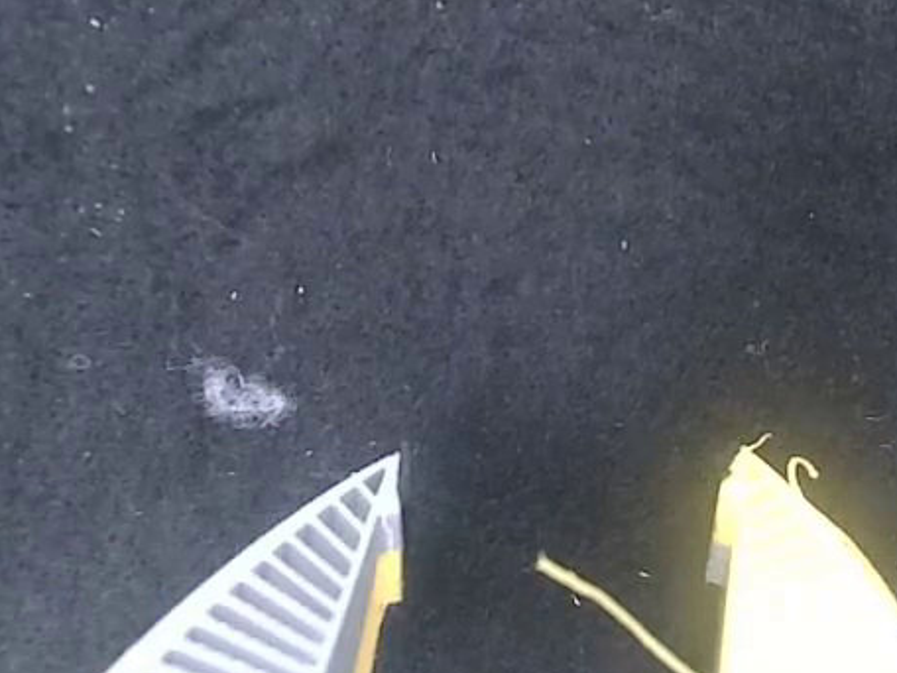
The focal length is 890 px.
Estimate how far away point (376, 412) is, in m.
0.146
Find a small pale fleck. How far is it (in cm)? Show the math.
Position in the image: (240, 394)
Endpoints: (191, 377), (283, 418)
Span in pixels = √((283 − 191)² + (418 − 377)²) = 101 px
Actual span ≈ 1.6 cm
Depth = focal length × actual span ÷ span in pixels = 890 × 1.6 ÷ 101 = 14.1 cm
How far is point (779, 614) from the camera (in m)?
0.095
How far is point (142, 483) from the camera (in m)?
0.140
